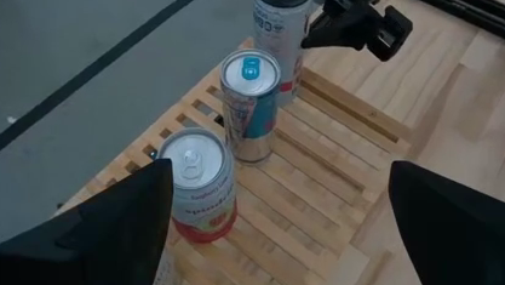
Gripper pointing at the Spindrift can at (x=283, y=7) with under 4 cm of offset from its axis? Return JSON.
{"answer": true}
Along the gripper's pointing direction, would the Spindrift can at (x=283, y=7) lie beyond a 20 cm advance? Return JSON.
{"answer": true}
